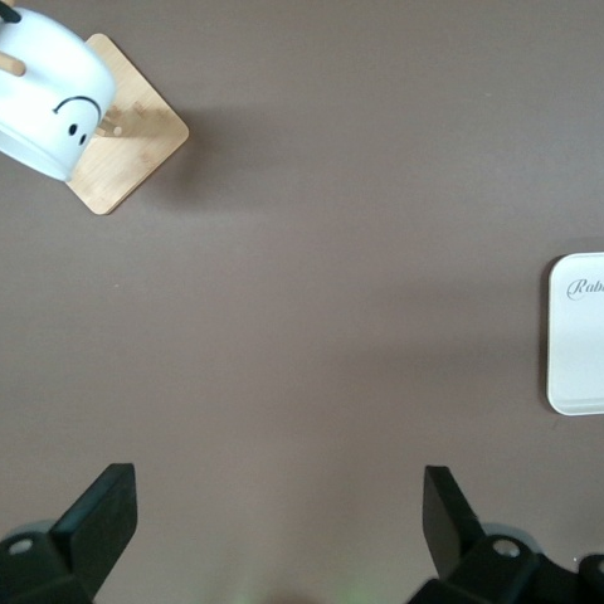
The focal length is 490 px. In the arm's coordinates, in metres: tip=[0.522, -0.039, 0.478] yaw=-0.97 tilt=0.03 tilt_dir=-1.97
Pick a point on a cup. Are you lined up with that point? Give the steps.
Cup: pixel (39, 116)
Where the gripper would land: (298, 314)
Error right in the image ~ -0.167 m
Error up in the image ~ 0.177 m
Image right, in the arm's axes = (cos(yaw), sin(yaw)) = (cos(-0.97), sin(-0.97)) = (0.565, -0.825)
Image up, in the arm's axes = (-sin(yaw), cos(yaw)) = (0.825, 0.565)
Move = error right * image right + error up * image up = -0.167 * (0.565, -0.825) + 0.177 * (0.825, 0.565) = (0.052, 0.238) m
Goal = tip + move = (0.522, -0.039) + (0.052, 0.238) = (0.574, 0.199) m
Length of the move = sqrt(0.052**2 + 0.238**2) = 0.244 m
Lined up (within 0.02 m)? 0.244 >= 0.02, so no
